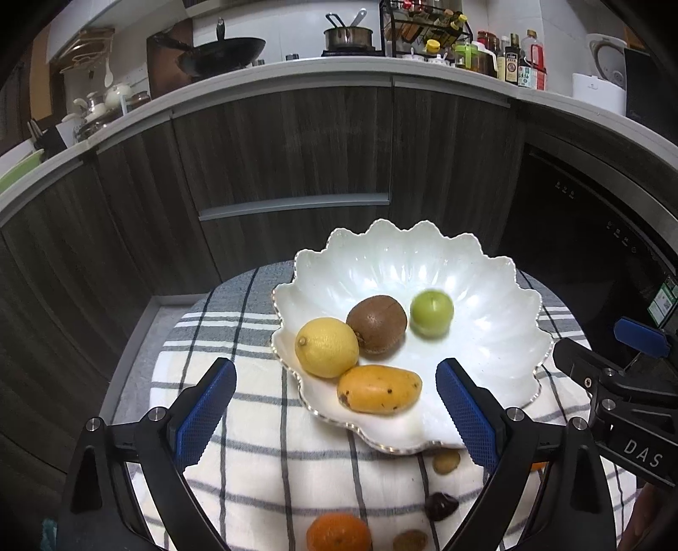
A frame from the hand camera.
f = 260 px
Q: Scanning the image right to left, which of the lemon or the blurred green fruit at pixel <431, 313> would the arm reach last?
A: The lemon.
Q: If the blurred green fruit at pixel <431, 313> and the lemon were both pushed leftward across the camera's view, which of the blurred green fruit at pixel <431, 313> or the lemon would be in the lead?
A: The lemon.
